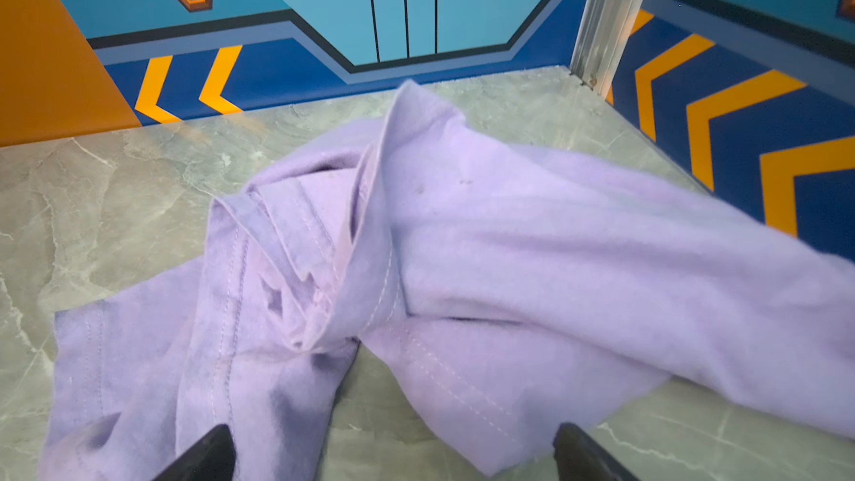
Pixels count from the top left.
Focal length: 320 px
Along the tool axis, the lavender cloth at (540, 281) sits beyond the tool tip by 4 cm.
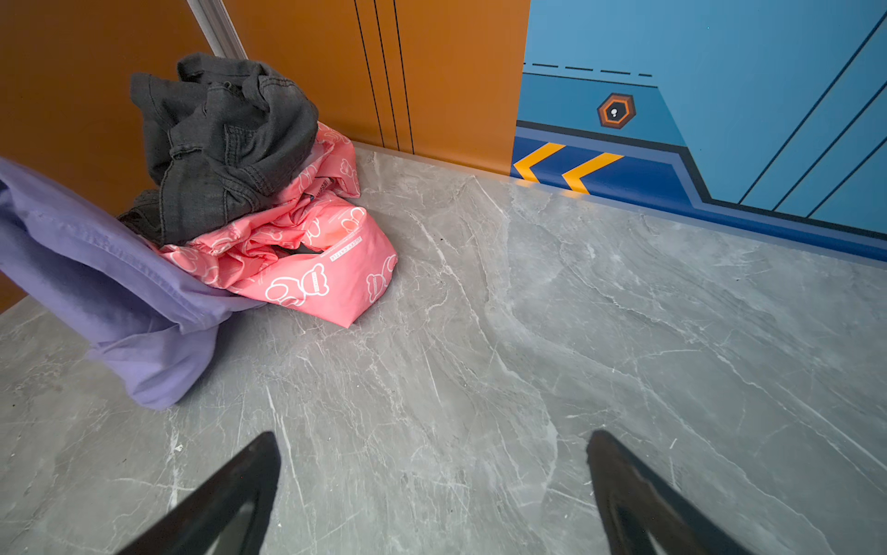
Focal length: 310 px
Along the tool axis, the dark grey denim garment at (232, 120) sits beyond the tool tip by 31 cm.
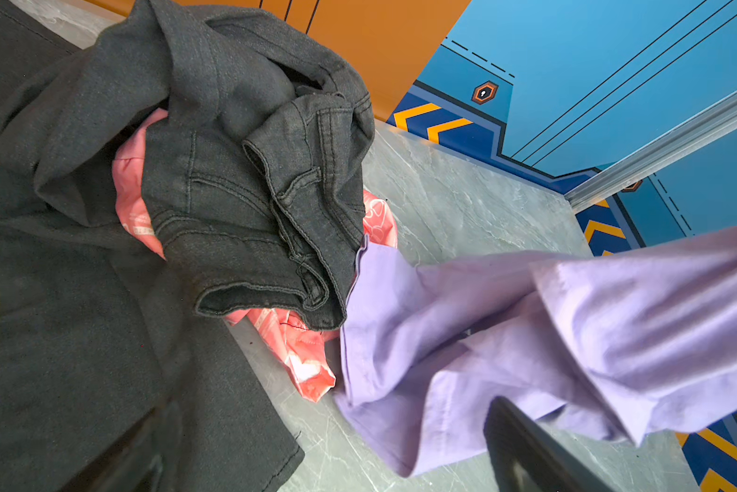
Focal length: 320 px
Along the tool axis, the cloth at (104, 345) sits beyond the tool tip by 14 cm.
